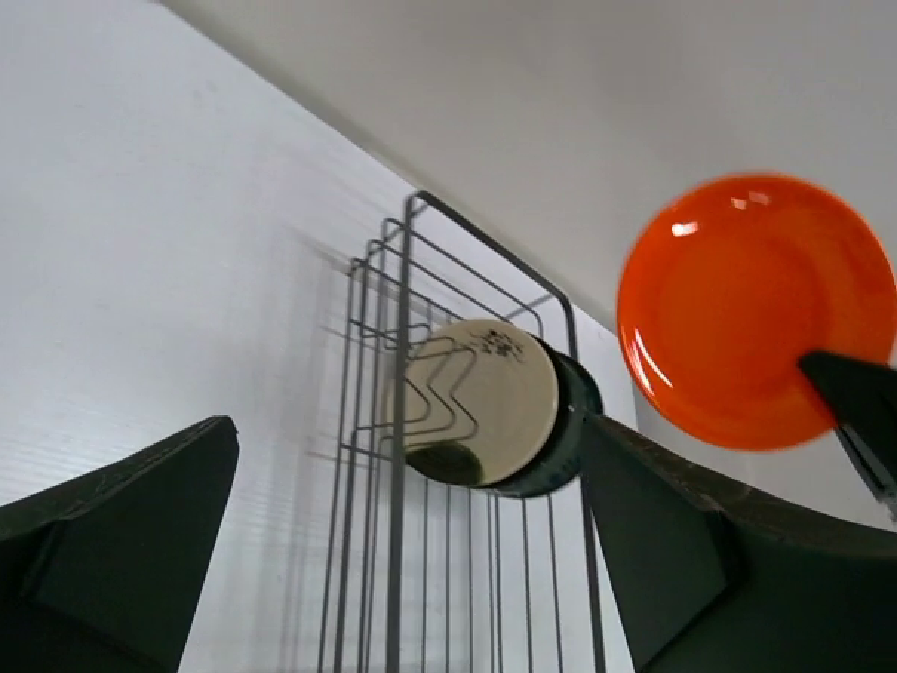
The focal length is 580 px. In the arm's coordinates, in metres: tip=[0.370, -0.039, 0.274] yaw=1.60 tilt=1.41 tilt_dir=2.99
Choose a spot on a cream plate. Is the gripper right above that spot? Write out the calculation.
Cream plate: pixel (484, 371)
Spot straight below the gripper: (57, 536)
Error right in the picture: about 0.265 m
Error up in the picture: about 0.155 m
Picture right, in the arm's axes = (cos(yaw), sin(yaw)) = (cos(1.60), sin(1.60)) = (-0.029, 1.000)
Picture up, in the arm's axes = (-sin(yaw), cos(yaw)) = (-1.000, -0.029)
Move = error right * picture right + error up * picture up = 0.265 * (-0.029, 1.000) + 0.155 * (-1.000, -0.029) = (-0.163, 0.261) m
New position = tip + move = (0.370, -0.039) + (-0.163, 0.261) = (0.207, 0.222) m
Length of the move = sqrt((-0.163)^2 + 0.261^2) = 0.308 m
Lined up (within 0.02 m)? 0.308 >= 0.02, so no
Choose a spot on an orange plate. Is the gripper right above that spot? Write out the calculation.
Orange plate: pixel (756, 273)
Spot straight below the gripper: (57, 536)
Error right in the picture: about 0.225 m
Error up in the picture: about 0.132 m
Picture right, in the arm's axes = (cos(yaw), sin(yaw)) = (cos(1.60), sin(1.60)) = (-0.029, 1.000)
Picture up, in the arm's axes = (-sin(yaw), cos(yaw)) = (-1.000, -0.029)
Move = error right * picture right + error up * picture up = 0.225 * (-0.029, 1.000) + 0.132 * (-1.000, -0.029) = (-0.139, 0.221) m
New position = tip + move = (0.370, -0.039) + (-0.139, 0.221) = (0.231, 0.182) m
Length of the move = sqrt((-0.139)^2 + 0.221^2) = 0.261 m
Lined up (within 0.02 m)? 0.261 >= 0.02, so no
